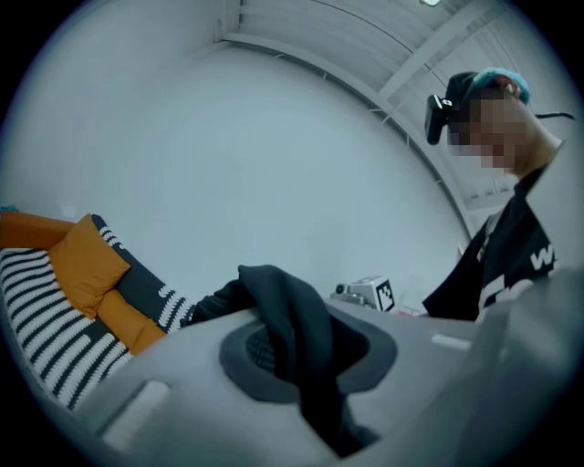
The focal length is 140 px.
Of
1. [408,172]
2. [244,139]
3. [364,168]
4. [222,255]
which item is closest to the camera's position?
[222,255]

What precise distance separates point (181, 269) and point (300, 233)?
616mm

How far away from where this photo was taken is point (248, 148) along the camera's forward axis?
0.68m

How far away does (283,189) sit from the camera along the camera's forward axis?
70.9cm

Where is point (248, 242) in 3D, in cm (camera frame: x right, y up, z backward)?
(-22.7, -4.9, -63.1)

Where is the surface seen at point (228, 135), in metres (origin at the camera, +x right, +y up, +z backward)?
(-0.396, 0.561, -0.659)

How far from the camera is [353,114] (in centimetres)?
96.6

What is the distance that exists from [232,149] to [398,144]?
1.56 m

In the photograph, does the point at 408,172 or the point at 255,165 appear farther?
the point at 408,172

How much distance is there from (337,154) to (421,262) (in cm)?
116.2

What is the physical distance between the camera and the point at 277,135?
29.18 inches

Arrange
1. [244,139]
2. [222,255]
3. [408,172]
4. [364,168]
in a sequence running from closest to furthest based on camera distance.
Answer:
1. [222,255]
2. [244,139]
3. [364,168]
4. [408,172]

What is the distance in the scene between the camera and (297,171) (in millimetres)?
744

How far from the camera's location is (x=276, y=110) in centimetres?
75.8

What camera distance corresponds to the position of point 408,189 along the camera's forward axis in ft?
3.39

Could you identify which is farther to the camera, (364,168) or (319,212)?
(364,168)

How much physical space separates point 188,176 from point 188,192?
94 millimetres

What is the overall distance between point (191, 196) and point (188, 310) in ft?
1.77

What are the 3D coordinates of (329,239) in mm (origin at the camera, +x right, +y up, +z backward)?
(182, -42, -747)

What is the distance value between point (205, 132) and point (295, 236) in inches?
31.87

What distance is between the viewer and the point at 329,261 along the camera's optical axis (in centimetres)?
73.2

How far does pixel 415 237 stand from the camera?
0.98 meters

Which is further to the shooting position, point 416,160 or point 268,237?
point 416,160
